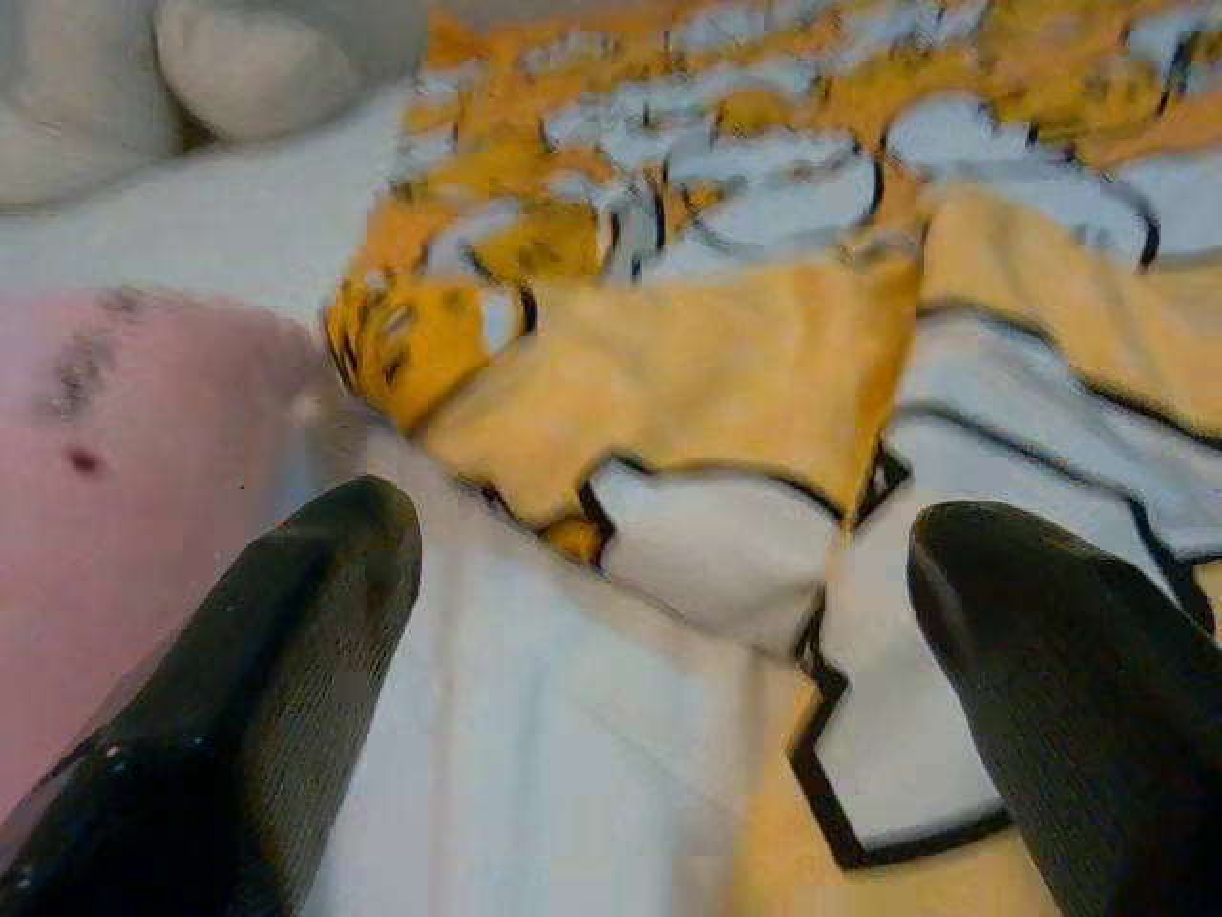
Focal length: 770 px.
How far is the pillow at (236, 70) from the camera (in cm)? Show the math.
Actual size ≈ 21.4 cm
Edge pixels: (163, 70), (354, 70)
Size in pixels = 354 - 163 = 191 px
Distance = focal length × actual size / size in pixels = 770 × 21.4 / 191 = 86.3 cm
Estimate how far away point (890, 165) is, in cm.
50.2
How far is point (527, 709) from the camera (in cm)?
24.0
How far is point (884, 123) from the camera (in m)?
0.57
